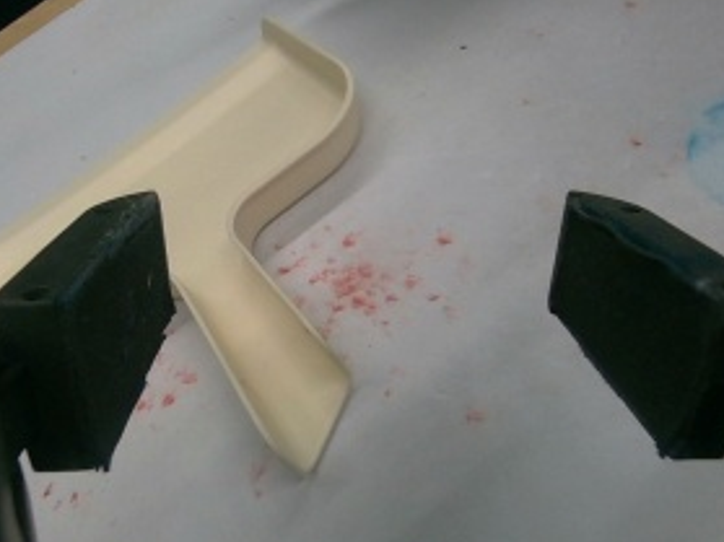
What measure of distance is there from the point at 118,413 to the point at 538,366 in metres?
0.11

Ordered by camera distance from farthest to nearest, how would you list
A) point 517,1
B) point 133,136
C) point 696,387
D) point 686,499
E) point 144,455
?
point 133,136, point 517,1, point 144,455, point 686,499, point 696,387

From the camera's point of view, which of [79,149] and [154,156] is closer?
[154,156]

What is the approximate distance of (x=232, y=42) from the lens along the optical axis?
0.935 ft

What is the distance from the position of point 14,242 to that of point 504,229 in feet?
0.68

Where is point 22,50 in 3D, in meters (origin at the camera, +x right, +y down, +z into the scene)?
(-0.221, -0.144, 0.351)

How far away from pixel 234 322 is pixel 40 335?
117 millimetres

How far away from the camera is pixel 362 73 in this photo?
24.2cm

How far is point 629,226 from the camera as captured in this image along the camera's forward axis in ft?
0.29

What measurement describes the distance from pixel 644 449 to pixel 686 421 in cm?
6.7

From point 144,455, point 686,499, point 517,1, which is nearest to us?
point 686,499

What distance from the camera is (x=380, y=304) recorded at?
0.18 metres

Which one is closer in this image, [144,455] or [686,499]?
[686,499]

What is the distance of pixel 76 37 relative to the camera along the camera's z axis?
0.34m

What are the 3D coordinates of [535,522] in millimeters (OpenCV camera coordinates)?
(40, 59, 134)

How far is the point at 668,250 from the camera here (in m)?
0.08

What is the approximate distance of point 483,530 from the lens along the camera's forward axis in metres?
0.14

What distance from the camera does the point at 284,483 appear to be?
0.15 meters

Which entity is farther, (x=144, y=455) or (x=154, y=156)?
(x=154, y=156)

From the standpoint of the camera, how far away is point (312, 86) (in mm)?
239

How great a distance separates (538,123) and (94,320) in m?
0.17

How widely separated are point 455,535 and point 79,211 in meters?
0.20

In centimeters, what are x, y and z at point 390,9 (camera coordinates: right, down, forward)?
(1.3, -12.2, 26.2)
